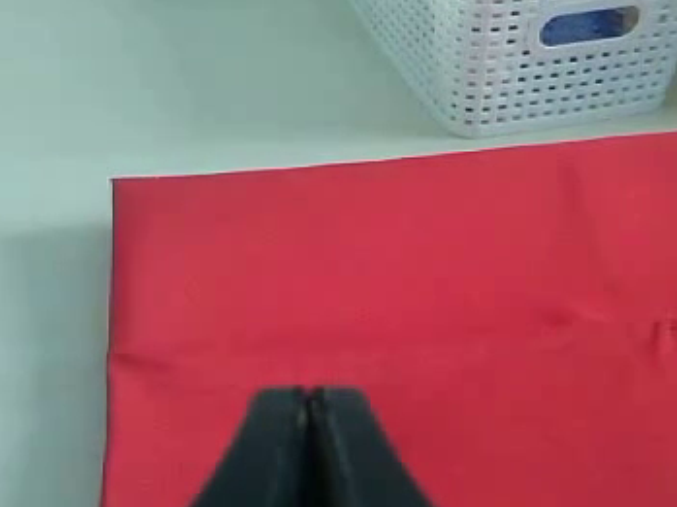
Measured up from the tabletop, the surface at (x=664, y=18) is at 57 mm.
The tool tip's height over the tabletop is 167 mm.
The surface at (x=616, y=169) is 19 mm above the tabletop.
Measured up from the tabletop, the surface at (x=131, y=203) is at 27 mm.
